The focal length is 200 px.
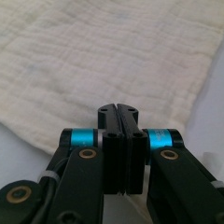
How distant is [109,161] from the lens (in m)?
0.079

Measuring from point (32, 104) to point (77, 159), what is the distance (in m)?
0.073

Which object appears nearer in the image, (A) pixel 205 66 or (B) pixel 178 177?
(B) pixel 178 177

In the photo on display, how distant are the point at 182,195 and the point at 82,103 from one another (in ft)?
0.283

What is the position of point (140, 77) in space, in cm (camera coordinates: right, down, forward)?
(1.9, -2.4, 14.0)

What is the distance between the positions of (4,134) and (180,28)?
0.151 m

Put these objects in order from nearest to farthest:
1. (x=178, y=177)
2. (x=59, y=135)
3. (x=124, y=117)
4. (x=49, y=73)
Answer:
(x=178, y=177) < (x=124, y=117) < (x=59, y=135) < (x=49, y=73)

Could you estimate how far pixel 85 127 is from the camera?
0.107 m

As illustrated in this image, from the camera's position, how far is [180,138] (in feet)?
0.269

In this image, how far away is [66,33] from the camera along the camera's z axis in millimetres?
157

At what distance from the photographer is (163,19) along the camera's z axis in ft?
0.558

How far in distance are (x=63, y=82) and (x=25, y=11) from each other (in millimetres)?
85

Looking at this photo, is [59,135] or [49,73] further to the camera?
[49,73]

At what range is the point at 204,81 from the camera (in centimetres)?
14.2

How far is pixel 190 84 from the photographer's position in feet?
0.458

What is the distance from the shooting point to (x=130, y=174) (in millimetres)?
80

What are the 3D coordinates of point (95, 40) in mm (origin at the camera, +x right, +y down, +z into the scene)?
(-13, -55, 154)
